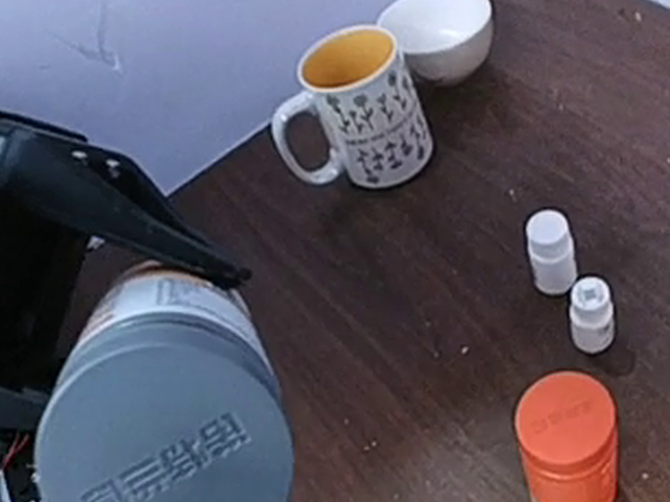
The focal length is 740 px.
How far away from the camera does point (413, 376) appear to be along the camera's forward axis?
1.729 ft

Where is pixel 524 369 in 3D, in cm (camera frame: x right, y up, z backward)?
(13.3, -8.1, -50.0)

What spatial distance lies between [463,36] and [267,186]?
0.237m

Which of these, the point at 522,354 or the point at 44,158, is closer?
the point at 44,158

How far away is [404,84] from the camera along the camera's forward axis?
59.8 cm

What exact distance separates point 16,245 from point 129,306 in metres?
0.087

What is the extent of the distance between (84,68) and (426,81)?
34.4cm

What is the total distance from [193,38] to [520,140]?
354 mm

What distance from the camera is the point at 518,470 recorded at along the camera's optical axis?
45.5 cm

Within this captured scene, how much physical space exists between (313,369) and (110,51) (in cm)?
39.2

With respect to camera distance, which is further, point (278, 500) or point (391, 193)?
point (391, 193)

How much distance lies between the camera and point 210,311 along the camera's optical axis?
167 mm

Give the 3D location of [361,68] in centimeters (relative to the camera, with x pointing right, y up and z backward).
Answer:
(2.5, 15.7, -63.1)

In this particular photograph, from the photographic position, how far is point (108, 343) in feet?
0.448

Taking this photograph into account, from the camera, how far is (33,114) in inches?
27.65

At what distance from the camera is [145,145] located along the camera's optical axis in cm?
78.2

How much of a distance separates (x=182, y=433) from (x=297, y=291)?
0.481m

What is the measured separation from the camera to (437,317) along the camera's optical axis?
553 millimetres

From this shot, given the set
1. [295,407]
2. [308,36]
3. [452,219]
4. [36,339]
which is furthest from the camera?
[308,36]

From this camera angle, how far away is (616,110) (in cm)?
62.6

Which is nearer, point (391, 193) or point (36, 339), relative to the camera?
point (36, 339)

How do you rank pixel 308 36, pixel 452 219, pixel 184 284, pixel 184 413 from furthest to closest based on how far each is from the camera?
1. pixel 308 36
2. pixel 452 219
3. pixel 184 284
4. pixel 184 413

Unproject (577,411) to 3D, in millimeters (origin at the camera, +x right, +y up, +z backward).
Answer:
(123, -79, -355)
